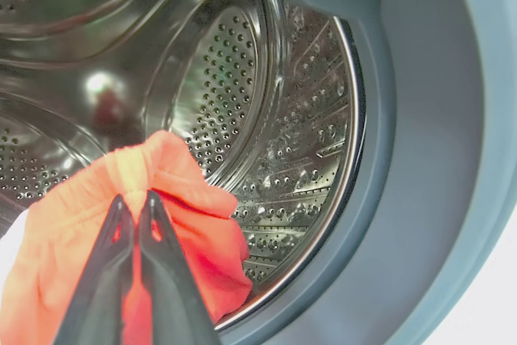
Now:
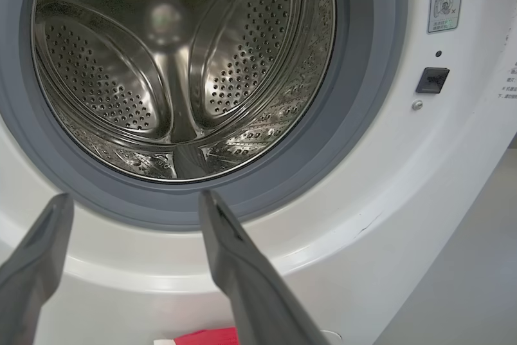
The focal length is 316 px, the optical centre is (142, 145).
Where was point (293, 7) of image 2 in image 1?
[259, 53]
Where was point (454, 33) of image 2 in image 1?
out of view
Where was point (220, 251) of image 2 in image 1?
on the gripper
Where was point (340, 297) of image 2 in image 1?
out of view
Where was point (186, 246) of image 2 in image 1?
out of view
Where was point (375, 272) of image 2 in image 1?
out of view
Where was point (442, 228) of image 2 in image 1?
out of view
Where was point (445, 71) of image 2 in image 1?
out of view
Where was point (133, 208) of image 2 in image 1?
out of view
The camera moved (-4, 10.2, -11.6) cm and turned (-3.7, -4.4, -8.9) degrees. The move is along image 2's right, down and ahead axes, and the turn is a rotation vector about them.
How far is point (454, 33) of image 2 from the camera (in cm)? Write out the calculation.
Same point in image 1: out of view, so can't triangulate
Estimated depth ≈ 22.2 cm
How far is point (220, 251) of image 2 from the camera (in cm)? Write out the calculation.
Same point in image 1: it moves with the camera, so can't triangulate
Estimated depth ≈ 7.9 cm
